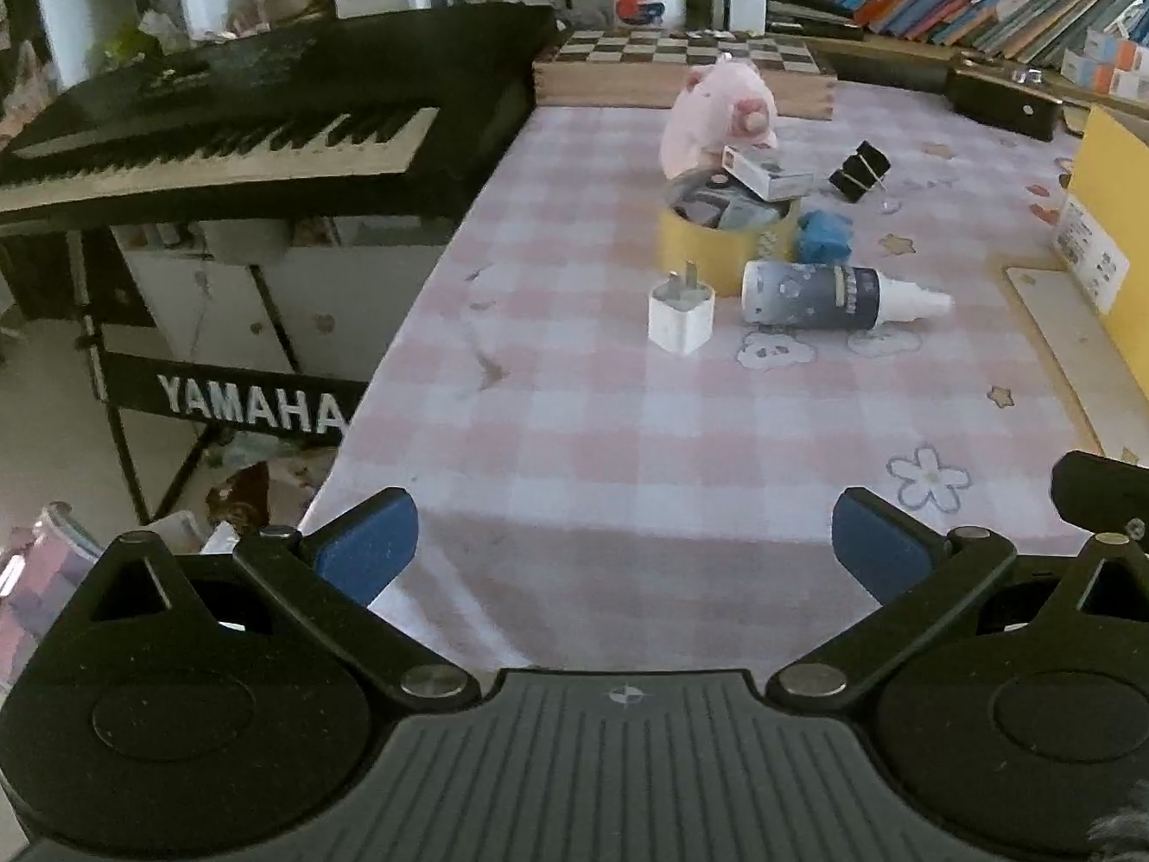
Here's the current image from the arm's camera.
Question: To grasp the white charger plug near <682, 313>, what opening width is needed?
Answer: 4.0 cm.

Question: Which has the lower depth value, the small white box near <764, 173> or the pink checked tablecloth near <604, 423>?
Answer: The pink checked tablecloth.

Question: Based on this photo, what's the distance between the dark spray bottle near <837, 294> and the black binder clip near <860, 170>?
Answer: 15.9 cm.

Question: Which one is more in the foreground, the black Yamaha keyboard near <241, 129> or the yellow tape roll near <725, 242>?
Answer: The yellow tape roll.

